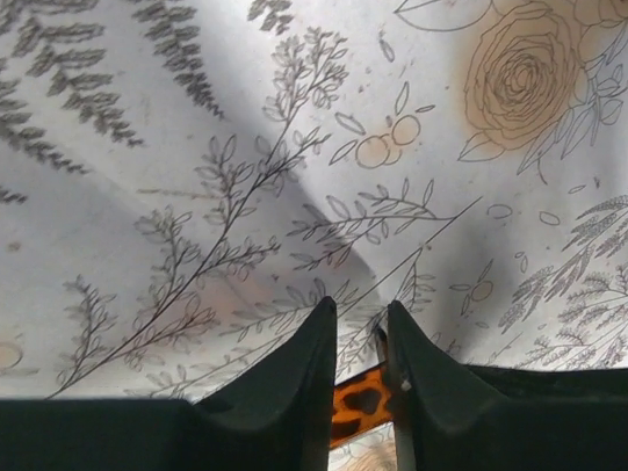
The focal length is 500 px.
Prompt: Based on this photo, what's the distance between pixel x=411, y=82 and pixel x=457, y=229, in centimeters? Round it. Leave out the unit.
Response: 5

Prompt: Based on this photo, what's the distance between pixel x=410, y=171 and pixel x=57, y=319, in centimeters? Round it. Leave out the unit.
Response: 10

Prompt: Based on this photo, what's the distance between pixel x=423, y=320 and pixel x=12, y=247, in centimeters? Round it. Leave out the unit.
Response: 12

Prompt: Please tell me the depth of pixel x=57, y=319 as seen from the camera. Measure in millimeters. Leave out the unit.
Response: 125

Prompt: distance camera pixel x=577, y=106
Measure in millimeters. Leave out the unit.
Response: 144

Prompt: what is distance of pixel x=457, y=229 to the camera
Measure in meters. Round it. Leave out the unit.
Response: 0.15

